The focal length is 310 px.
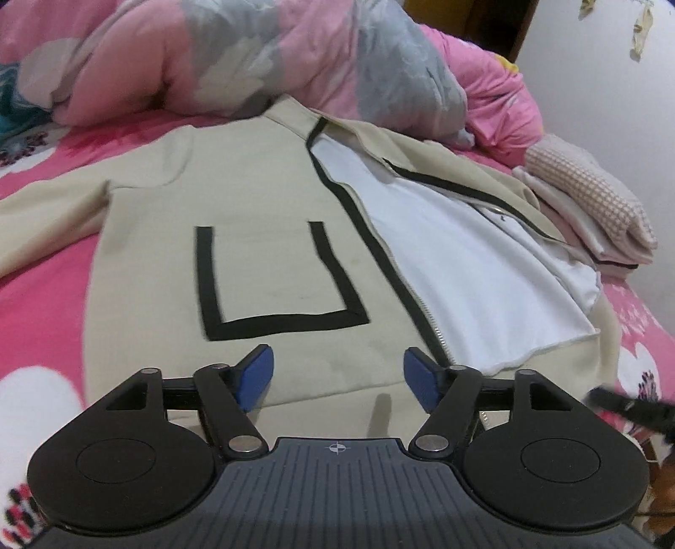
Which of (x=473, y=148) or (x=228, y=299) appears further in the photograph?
(x=473, y=148)

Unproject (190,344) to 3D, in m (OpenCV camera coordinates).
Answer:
(-0.088, 0.040, 0.172)

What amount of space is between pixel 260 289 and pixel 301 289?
30 millimetres

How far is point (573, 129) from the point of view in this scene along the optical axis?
112.6 cm

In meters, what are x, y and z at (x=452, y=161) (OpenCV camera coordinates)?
(0.166, -0.170, 0.416)

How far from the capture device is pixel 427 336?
221mm

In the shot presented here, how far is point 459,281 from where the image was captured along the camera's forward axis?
28.1 cm

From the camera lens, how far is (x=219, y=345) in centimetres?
17.8

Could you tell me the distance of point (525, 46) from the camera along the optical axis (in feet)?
4.290

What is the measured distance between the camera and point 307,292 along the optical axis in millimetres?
228

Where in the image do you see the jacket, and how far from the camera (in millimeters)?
(253, 190), 305 millimeters

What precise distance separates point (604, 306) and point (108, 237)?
50.8 centimetres

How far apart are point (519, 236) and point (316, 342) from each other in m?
0.312

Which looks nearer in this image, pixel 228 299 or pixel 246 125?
pixel 228 299

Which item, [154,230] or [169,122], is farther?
[169,122]

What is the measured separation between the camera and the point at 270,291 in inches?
8.68

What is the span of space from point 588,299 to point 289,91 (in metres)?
0.515

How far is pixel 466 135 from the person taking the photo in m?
0.643
